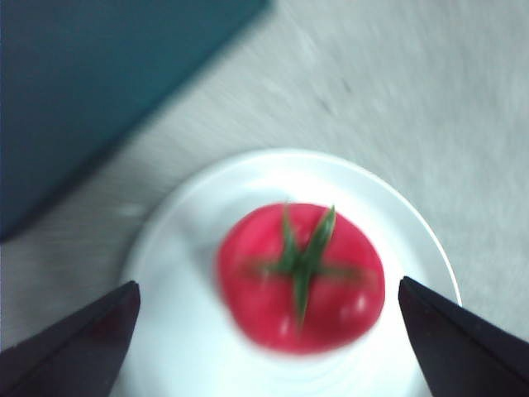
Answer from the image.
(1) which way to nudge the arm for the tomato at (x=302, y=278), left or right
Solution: Right
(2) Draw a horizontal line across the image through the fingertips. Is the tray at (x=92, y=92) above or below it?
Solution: Above
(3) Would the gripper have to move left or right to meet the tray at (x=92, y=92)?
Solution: Left
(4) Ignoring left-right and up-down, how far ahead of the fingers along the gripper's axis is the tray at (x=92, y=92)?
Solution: 0.145 meters
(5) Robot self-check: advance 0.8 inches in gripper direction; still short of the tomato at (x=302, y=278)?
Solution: Yes
